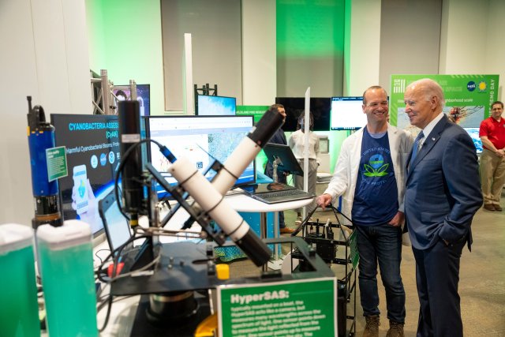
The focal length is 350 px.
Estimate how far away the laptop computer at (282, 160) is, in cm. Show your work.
Endpoints: (265, 145), (302, 176)
True size ≈ 36.0 cm
Size in the image = √((302 − 265)² + (176 − 145)²) = 48 px
Depth = focal length × true size / size in the image = 350 × 36.0 / 48 = 262.5 cm
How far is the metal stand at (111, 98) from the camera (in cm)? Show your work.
Endpoints: (91, 91), (137, 91)
True size ≈ 29.8 cm
Size in the image = 137 − 91 = 46 px
Depth = focal length × true size / size in the image = 350 × 29.8 / 46 = 226.7 cm
